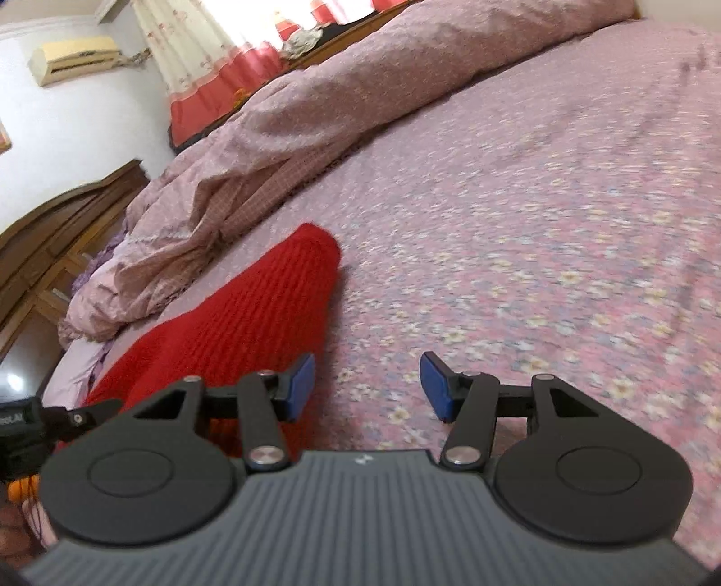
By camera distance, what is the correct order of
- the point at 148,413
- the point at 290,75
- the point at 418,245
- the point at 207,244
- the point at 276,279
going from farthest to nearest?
the point at 290,75
the point at 207,244
the point at 418,245
the point at 276,279
the point at 148,413

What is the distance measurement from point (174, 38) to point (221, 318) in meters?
2.870

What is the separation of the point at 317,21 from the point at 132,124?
61.50 inches

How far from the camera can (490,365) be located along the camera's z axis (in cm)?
14.5

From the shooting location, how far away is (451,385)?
0.312 feet

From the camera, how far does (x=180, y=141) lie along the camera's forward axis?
2.087 metres

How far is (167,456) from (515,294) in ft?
0.552

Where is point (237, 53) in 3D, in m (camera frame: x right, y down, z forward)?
(-0.947, -1.665, 1.941)

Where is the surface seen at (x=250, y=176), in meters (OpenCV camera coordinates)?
(-0.192, -0.170, 0.519)

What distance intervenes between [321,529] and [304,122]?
0.548m

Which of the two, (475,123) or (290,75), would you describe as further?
(290,75)

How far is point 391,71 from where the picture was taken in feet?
1.474

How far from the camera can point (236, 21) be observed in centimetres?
187.3

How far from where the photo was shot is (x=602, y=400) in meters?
0.100

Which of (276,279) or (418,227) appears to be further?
(418,227)

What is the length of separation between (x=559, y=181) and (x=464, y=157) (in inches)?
4.97

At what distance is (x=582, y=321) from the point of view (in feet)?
0.426

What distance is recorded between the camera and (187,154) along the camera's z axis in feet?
3.078

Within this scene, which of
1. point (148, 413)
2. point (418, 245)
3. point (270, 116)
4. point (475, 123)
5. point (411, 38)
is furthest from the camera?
point (270, 116)

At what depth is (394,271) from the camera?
24.8cm

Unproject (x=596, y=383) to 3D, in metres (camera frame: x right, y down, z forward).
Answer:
(0.093, 0.042, 0.107)

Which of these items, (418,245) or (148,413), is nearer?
(148,413)

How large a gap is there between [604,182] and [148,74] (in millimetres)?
3227
